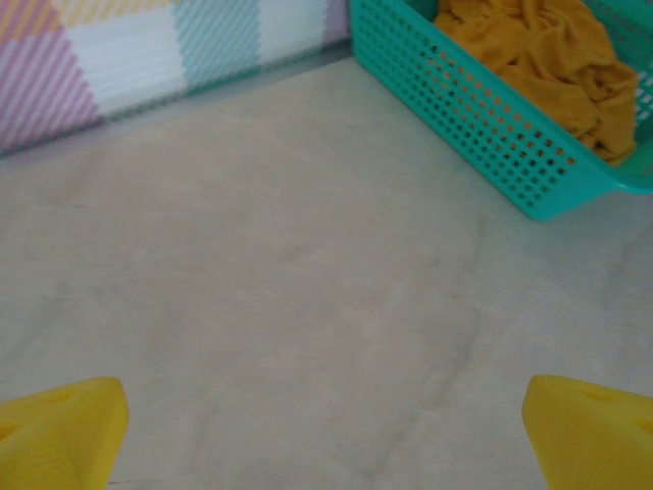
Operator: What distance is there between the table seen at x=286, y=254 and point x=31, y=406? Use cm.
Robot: 25.1
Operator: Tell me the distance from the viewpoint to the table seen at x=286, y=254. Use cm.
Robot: 32.3
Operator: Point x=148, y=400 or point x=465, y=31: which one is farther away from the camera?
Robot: point x=465, y=31
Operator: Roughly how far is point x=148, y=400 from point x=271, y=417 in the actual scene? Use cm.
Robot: 8.0
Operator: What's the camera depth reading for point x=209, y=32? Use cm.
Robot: 37.8
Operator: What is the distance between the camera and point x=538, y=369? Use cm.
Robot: 30.6
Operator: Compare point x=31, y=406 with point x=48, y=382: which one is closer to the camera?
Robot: point x=31, y=406
